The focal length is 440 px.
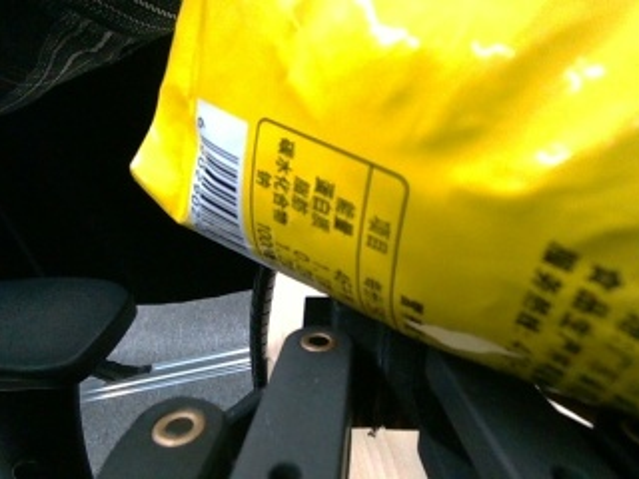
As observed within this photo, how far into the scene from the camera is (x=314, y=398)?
6.0 centimetres

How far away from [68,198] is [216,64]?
35.91 inches

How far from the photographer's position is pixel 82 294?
0.985 ft

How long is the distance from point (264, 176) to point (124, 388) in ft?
4.228

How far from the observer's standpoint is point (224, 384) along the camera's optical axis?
1141mm

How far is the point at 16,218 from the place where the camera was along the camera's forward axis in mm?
813

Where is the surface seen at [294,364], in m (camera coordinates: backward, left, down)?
(-0.068, 0.004, 0.020)

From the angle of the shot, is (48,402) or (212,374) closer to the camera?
(48,402)

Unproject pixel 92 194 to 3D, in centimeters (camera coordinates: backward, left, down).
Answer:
(-85.9, 44.8, -8.9)

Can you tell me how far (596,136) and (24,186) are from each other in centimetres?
94.5

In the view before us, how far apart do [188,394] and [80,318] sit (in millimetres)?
933

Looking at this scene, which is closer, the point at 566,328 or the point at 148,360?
the point at 566,328

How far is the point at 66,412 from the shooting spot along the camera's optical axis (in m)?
0.321

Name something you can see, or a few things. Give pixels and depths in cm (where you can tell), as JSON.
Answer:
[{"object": "black chair armrest", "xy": [8, 322], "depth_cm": 27.9}, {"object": "barcode", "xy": [218, 178]}]

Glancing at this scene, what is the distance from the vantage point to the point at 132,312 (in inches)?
11.85

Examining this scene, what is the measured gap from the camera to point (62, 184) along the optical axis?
2.705ft

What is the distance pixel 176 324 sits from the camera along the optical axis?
4.524 ft
